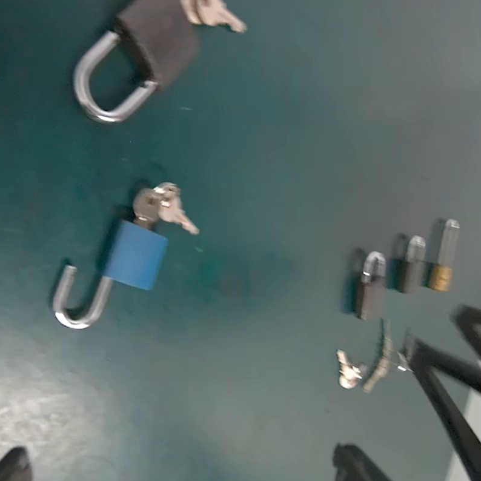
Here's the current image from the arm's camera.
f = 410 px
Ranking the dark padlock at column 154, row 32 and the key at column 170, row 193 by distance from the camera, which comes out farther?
the key
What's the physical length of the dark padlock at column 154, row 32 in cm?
5.8 centimetres
